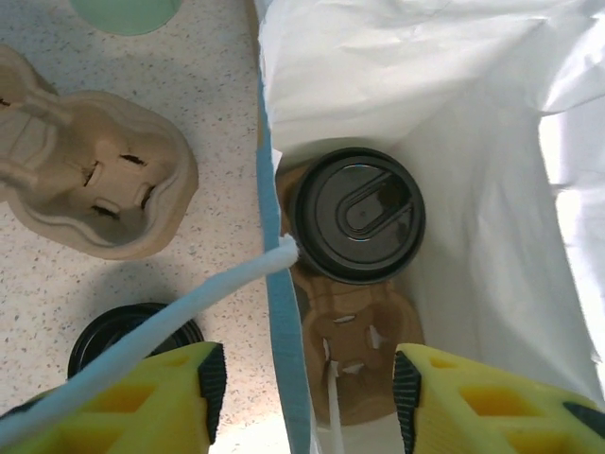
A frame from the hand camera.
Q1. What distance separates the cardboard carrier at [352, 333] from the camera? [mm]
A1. 323 millimeters

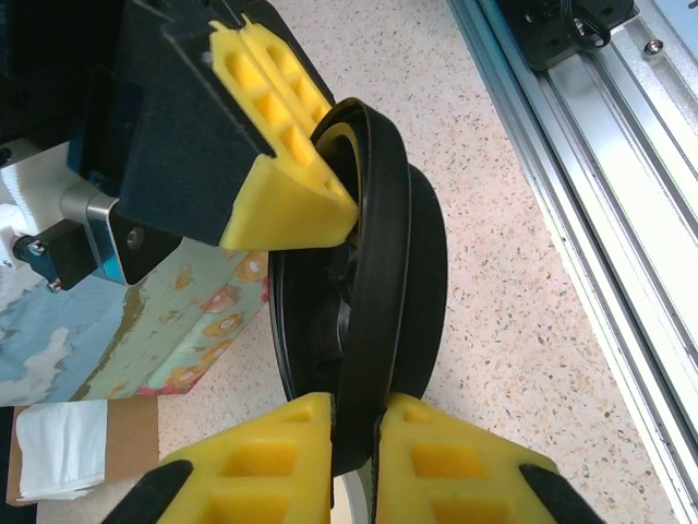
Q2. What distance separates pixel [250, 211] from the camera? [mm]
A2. 112 millimeters

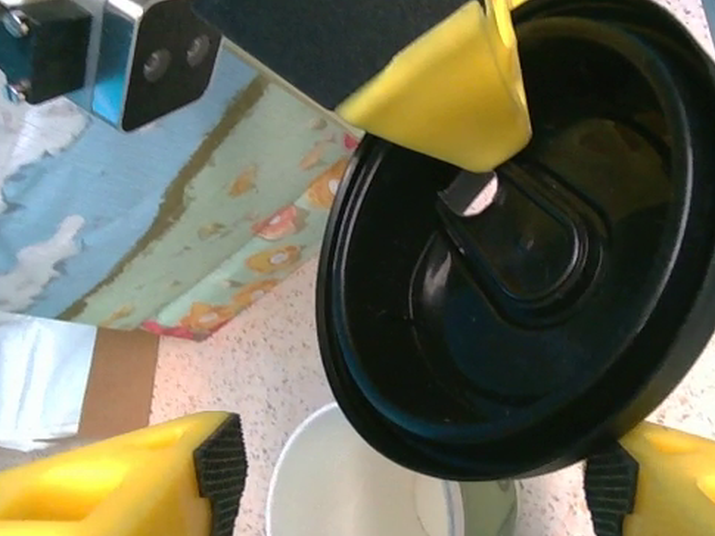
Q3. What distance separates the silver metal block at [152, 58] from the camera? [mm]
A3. 151 millimeters

